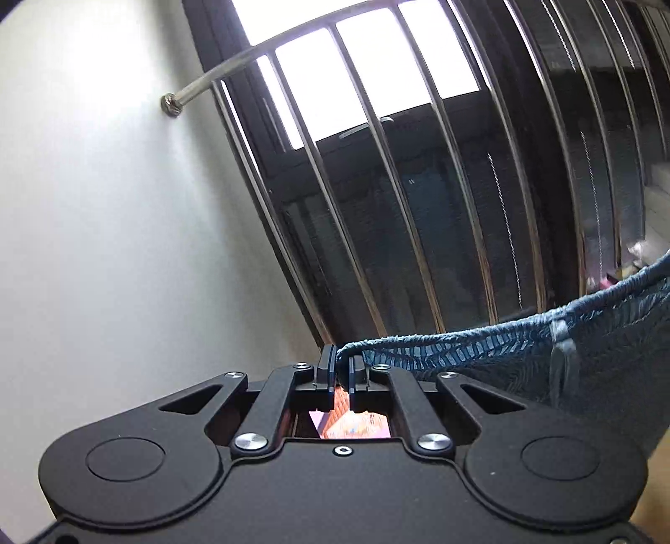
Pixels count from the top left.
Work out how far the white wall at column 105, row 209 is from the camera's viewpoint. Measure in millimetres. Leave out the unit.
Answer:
358
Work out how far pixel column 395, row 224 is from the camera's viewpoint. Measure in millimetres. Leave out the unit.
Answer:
659
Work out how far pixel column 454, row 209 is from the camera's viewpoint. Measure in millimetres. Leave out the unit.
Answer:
617
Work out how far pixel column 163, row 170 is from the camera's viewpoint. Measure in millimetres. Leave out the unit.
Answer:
503
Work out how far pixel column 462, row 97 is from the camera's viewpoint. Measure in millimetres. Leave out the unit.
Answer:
537
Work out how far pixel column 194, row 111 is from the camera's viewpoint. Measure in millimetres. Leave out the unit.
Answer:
616
